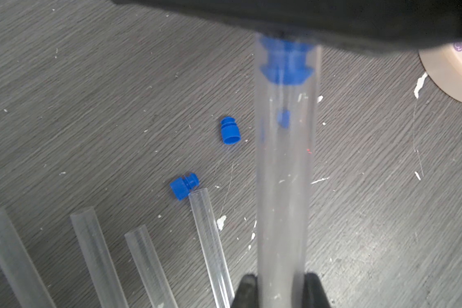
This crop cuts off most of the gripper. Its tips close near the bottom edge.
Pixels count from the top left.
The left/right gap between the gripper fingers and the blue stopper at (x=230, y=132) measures 3.6 centimeters to the left.
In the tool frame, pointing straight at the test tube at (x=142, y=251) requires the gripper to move down.
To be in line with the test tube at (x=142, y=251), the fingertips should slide 9.9 centimeters to the left.
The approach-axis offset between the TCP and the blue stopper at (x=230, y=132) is 15.4 centimeters.
